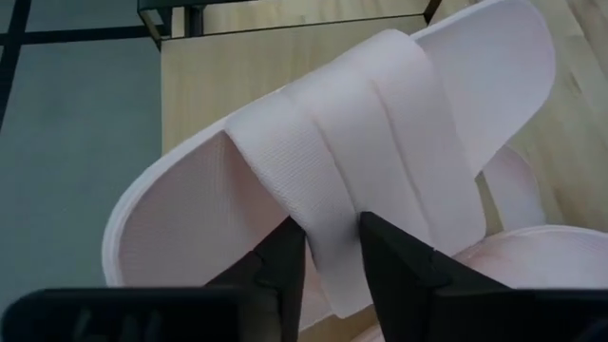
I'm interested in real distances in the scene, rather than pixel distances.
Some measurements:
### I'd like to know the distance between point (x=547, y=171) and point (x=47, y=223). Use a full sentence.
The vector from point (x=547, y=171) to point (x=47, y=223) has a length of 54.7 inches.

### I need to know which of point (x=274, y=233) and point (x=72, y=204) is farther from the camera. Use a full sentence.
Of point (x=274, y=233) and point (x=72, y=204), the one sitting further away is point (x=72, y=204).

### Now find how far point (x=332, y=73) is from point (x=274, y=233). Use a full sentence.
The segment joining point (x=274, y=233) and point (x=332, y=73) has a length of 2.4 inches.

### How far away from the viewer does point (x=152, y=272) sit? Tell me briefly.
The distance between the lens and point (x=152, y=272) is 4.5 inches.

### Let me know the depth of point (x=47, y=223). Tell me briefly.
The depth of point (x=47, y=223) is 41.8 inches.

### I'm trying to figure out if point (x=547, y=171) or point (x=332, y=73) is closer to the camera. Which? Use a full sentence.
Of point (x=547, y=171) and point (x=332, y=73), the one in front from the camera's view is point (x=332, y=73).

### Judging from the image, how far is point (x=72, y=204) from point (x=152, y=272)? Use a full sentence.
The vector from point (x=72, y=204) to point (x=152, y=272) has a length of 49.0 inches.

